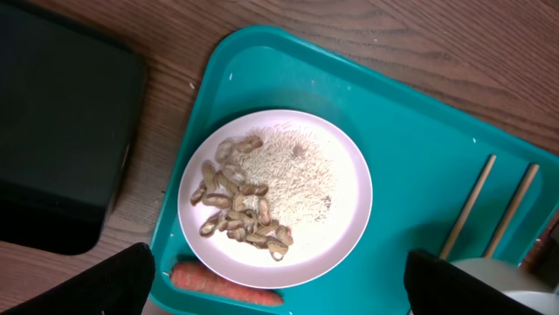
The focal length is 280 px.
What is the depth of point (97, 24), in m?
0.231
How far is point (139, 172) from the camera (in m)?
0.269
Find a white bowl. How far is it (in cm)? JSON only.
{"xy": [243, 263], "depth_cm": 29.7}
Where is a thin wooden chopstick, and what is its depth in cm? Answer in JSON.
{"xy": [533, 170], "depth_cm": 31.4}
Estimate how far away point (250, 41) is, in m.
0.241
